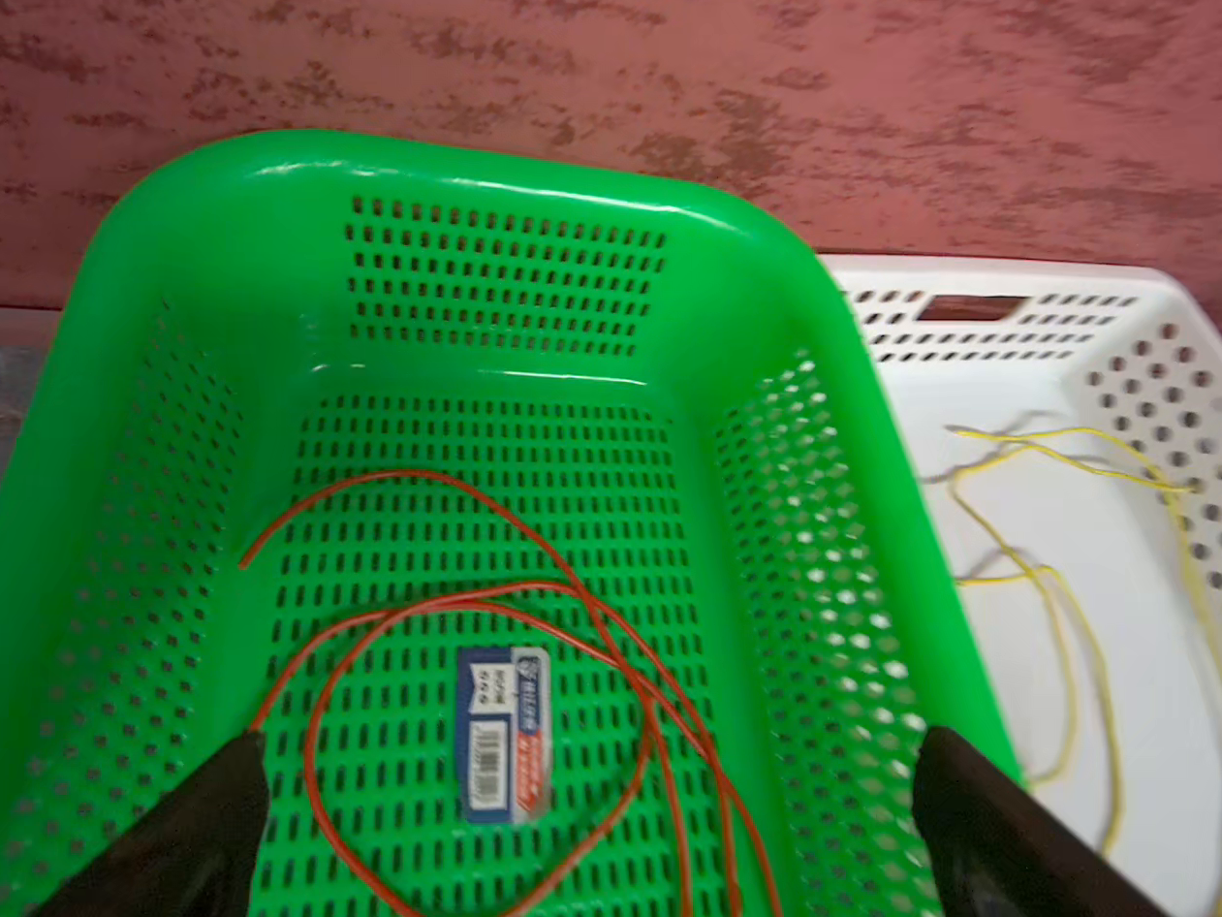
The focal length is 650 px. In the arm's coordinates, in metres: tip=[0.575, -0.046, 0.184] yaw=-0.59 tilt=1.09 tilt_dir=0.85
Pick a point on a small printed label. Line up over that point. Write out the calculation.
Small printed label: at (504, 733)
Going straight down, the gripper lands at: (476, 830)
Gap right in the image ≈ 0.006 m
Gap up in the image ≈ 0.028 m
Image right, in the arm's axes = (cos(yaw), sin(yaw)) = (cos(-0.59), sin(-0.59)) = (0.831, -0.556)
Image up, in the arm's axes = (-sin(yaw), cos(yaw)) = (0.556, 0.831)
Move = gap right × image right + gap up × image up = 0.006 × (0.831, -0.556) + 0.028 × (0.556, 0.831) = (0.021, 0.020) m
New position = tip + move = (0.575, -0.046) + (0.021, 0.020) = (0.596, -0.026) m
Distance to move = √(0.021² + 0.020²) = 0.029 m
Lined up to begin with (within 0.02 m)? 0.029 ≥ 0.02, so no
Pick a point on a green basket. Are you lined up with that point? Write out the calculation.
Green basket: at (473, 167)
Going straight down, the gripper lands at: (476, 830)
Gap right in the image ≈ -0.030 m
Gap up in the image ≈ 0.198 m
Image right, in the arm's axes = (cos(yaw), sin(yaw)) = (cos(-0.59), sin(-0.59)) = (0.831, -0.556)
Image up, in the arm's axes = (-sin(yaw), cos(yaw)) = (0.556, 0.831)
Move = gap right × image right + gap up × image up = -0.030 × (0.831, -0.556) + 0.198 × (0.556, 0.831) = (0.085, 0.181) m
New position = tip + move = (0.575, -0.046) + (0.085, 0.181) = (0.660, 0.135) m
Distance to move = √(0.085² + 0.181²) = 0.200 m
Lined up (within 0.02 m)? 0.200 ≥ 0.02, so no
